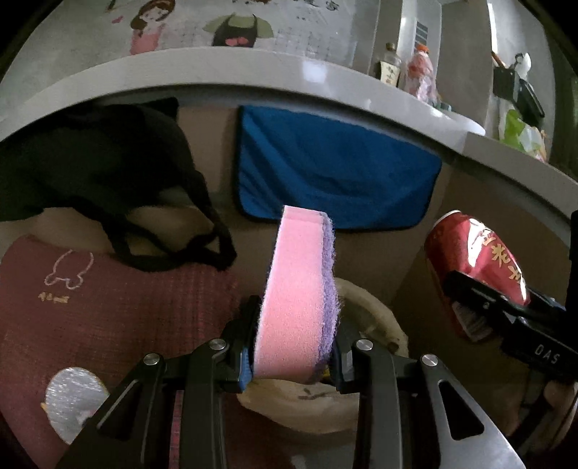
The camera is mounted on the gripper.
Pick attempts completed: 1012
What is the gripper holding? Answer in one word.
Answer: Sponge
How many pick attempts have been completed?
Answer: 1012 pick attempts have been completed.
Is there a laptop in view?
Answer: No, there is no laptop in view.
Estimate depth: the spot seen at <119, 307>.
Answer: Roughly 9.6in.
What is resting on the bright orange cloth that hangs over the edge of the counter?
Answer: The cloth hanging over the counter's edge is blue, not orange, and nothing is resting on the part that hangs down.
